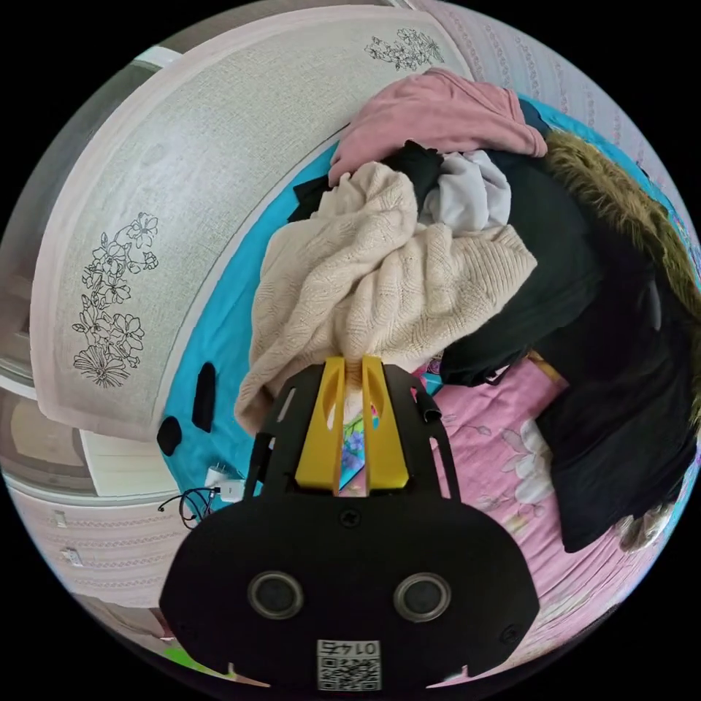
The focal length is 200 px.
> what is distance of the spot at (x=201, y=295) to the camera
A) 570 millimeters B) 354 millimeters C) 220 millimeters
B) 354 millimeters
